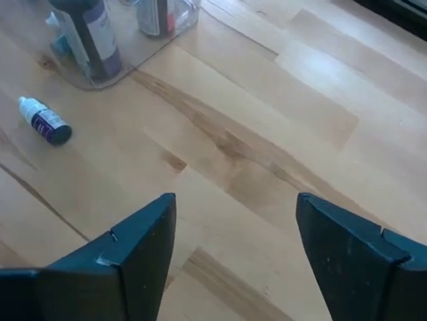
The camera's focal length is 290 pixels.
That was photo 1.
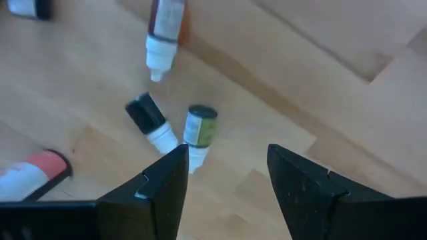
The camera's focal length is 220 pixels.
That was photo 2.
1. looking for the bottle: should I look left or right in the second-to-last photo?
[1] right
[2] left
2
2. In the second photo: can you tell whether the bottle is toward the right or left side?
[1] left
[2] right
1
